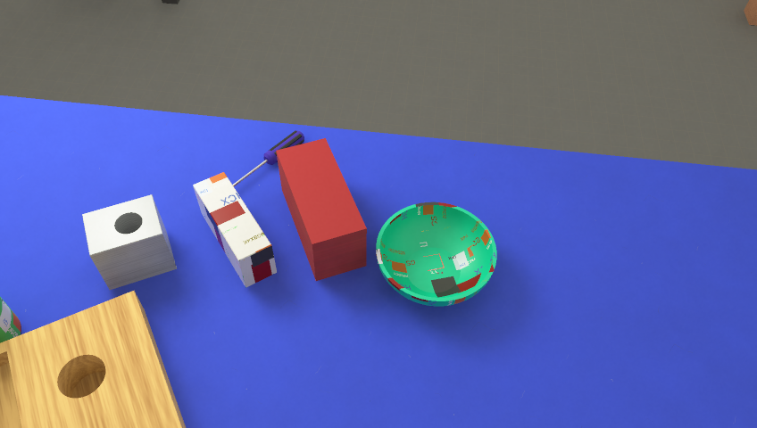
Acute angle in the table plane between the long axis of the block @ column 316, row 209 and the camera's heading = 22°
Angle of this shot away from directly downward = 38°
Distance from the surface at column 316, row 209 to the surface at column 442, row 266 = 6 in
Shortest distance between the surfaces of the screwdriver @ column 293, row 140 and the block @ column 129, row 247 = 4 in
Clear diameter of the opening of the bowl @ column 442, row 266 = 5 in
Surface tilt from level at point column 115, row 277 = 90°
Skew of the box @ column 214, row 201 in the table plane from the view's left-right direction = 58°
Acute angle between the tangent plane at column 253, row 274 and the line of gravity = 0°
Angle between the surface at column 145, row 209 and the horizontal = 0°
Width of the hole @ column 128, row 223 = 1 in
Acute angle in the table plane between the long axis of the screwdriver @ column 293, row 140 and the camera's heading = 39°
